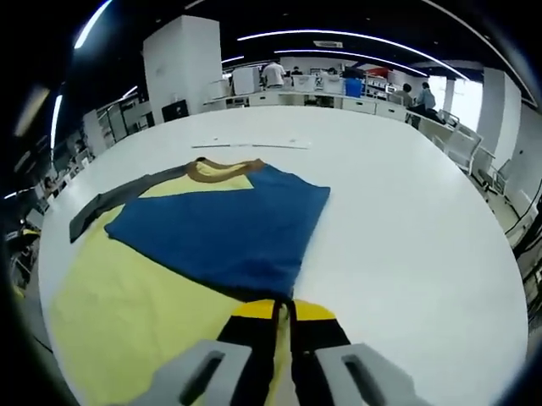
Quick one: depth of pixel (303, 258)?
Somewhere near 15.0 cm.
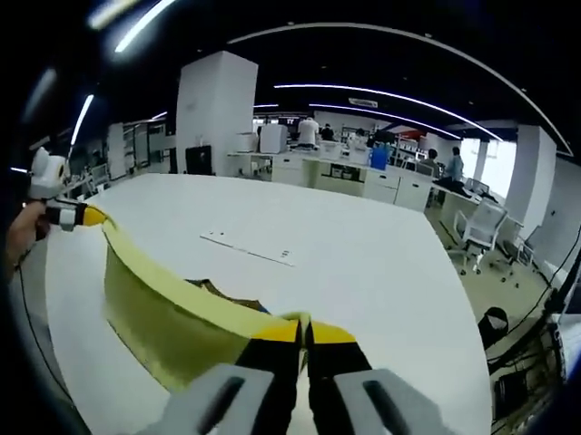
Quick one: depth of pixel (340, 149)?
Somewhere near 209.9 cm.
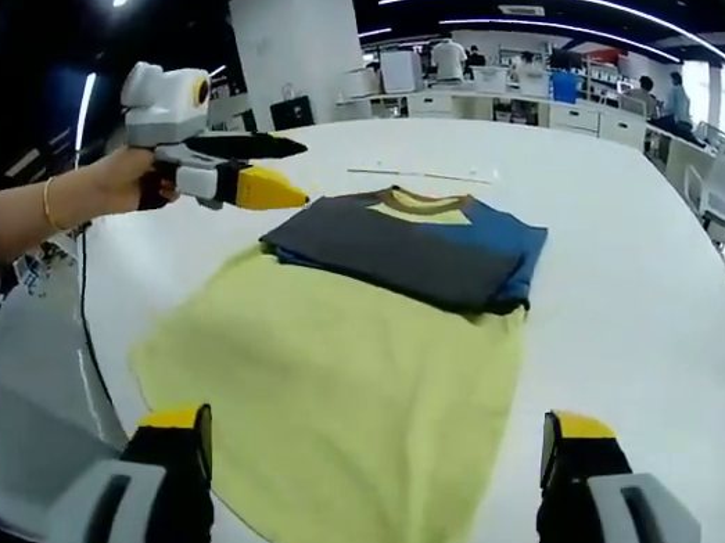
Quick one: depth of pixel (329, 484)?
Somewhere near 14.5 cm.
